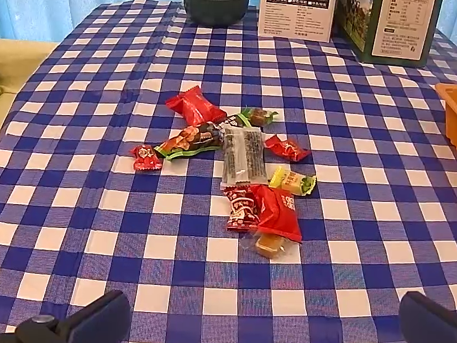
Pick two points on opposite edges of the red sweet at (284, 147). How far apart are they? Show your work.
Actual size ≈ 4.7 cm
Edges: (267, 139), (305, 157)
Size in the image = √((305 − 267)² + (157 − 139)²) = 42 px
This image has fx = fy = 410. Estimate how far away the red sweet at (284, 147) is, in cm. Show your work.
Distance from the camera = focal length × actual size ÷ size in the image = 410 × 4.7 ÷ 42 = 45.9 cm
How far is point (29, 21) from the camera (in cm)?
113.1
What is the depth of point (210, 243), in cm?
37.2
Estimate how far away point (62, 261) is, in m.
0.337
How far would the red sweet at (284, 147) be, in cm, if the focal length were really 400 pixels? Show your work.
Distance from the camera = focal length × actual size ÷ size in the image = 400 × 4.7 ÷ 42 = 44.8 cm
